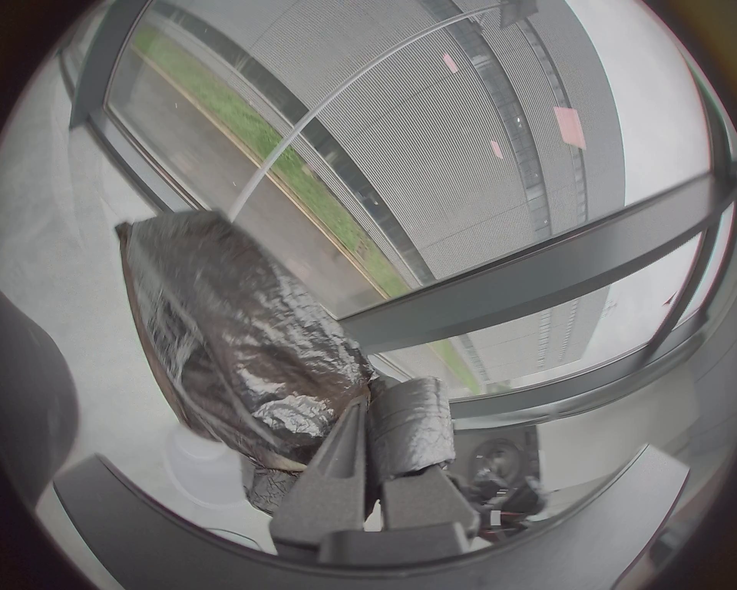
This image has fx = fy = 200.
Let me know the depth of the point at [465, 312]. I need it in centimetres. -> 50.3 cm.
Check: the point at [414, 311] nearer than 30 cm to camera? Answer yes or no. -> No.
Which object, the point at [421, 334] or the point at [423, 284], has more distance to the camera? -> The point at [423, 284].
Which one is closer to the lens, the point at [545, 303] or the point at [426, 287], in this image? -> The point at [545, 303].
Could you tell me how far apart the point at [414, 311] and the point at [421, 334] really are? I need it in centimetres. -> 8.9 cm.
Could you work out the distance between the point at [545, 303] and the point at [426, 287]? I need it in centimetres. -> 35.7 cm.
